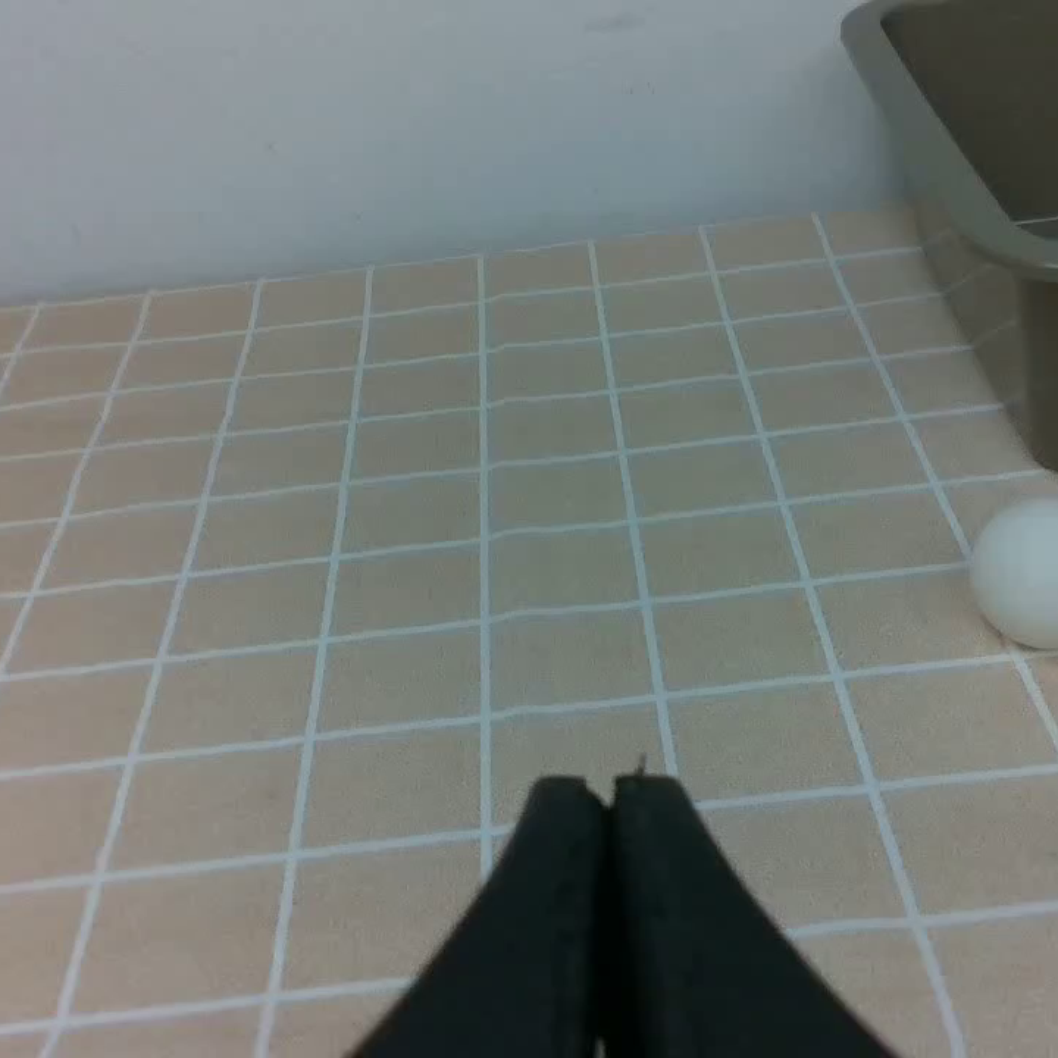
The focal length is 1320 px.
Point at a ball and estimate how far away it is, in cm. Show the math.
Pixel: (1054, 548)
Opposite edges: (1050, 498), (1050, 648)
Apparent span = 648 - 498 = 150 px
True span ≈ 3.9 cm
Distance from the camera = focal length · true span / apparent span = 1320 · 3.9 / 150 = 34.3 cm
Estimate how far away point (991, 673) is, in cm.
34.9
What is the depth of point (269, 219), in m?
0.56
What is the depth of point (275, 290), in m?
0.56
